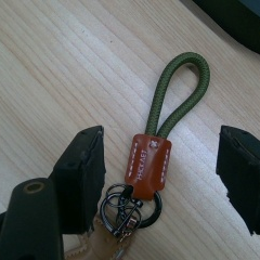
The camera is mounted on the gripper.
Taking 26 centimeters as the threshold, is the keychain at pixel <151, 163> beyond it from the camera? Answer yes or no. no
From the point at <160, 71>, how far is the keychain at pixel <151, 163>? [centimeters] roughly 6.7 centimeters
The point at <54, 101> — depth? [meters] roughly 0.167 meters
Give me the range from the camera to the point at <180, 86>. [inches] roughly 6.5 inches
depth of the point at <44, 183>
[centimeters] roughly 6.9 centimeters
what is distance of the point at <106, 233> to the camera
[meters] roughly 0.144 meters
